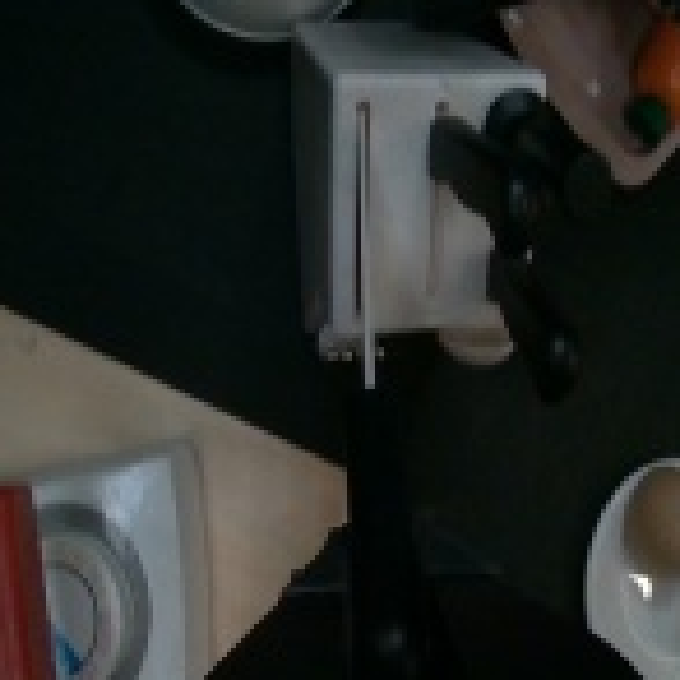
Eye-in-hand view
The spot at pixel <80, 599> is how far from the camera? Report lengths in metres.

0.190 m

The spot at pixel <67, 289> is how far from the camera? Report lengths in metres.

0.345 m

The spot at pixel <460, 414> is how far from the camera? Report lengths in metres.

0.357 m

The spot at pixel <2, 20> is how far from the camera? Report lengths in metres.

0.357 m

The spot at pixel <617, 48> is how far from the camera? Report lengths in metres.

0.384 m

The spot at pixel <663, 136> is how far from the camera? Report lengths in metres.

0.373 m

